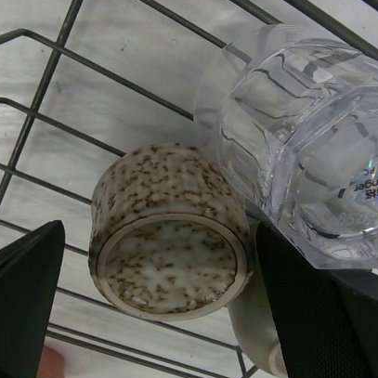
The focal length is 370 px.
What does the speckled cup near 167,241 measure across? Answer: 5.7 centimetres.
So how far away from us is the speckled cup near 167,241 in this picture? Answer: 13.4 centimetres.
